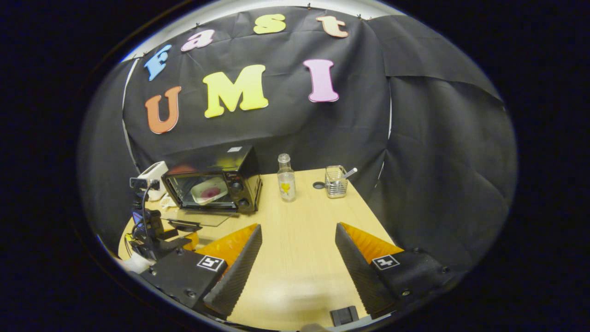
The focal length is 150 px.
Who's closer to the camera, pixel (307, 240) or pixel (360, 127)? pixel (307, 240)
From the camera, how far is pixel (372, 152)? about 82.9 centimetres
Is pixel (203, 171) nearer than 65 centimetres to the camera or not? yes
